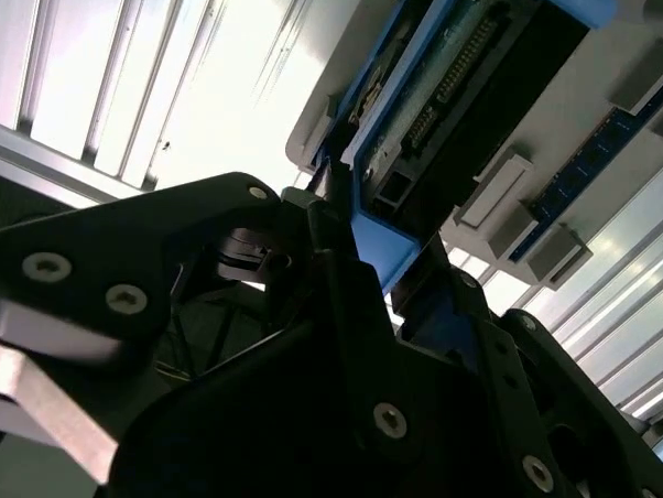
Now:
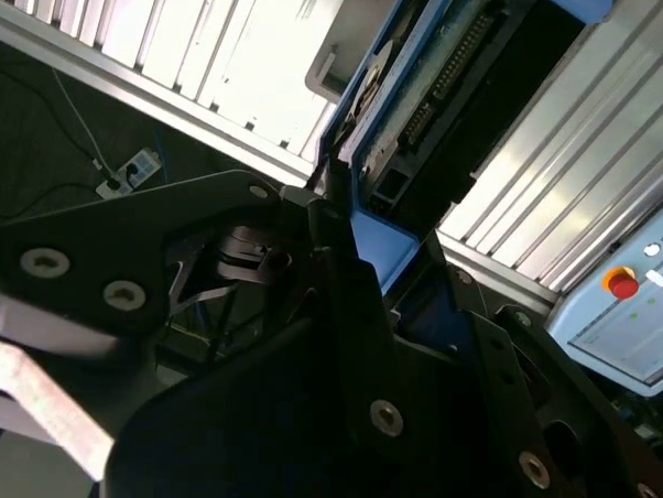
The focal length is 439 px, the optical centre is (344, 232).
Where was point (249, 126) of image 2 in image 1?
hidden
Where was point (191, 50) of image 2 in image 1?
[104, 102]
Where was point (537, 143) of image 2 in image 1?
[641, 236]
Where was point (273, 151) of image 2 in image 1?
hidden
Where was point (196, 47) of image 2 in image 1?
[112, 99]
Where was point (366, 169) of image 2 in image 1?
moved
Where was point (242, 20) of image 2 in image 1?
[183, 56]
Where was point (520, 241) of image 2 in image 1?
[598, 361]
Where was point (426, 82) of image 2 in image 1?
moved
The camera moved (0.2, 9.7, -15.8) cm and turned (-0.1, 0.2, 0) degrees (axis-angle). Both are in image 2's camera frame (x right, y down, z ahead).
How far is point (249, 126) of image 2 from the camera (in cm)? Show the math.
Same point in image 1: hidden, so can't triangulate
Depth ≈ 46.0 cm
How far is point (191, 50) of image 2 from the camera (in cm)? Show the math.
Same point in image 1: (104, 102)
Lens distortion: small
Corrected for the turn = (104, 102) rotated by (0.1, -0.2, 0) degrees = (102, 101)
Parallax in x = 102 - 191 = -89 px
Pixels from centre = 102 - 344 = -242 px
Depth = (focal length × move right - pixels from centre × move ahead) / parallax = (439 × 0.2 - (-242) × (-15.8)) / (-89) = (87.8 - 3823.6) / (-89) = -3735.8 / (-89) = 42.0 cm
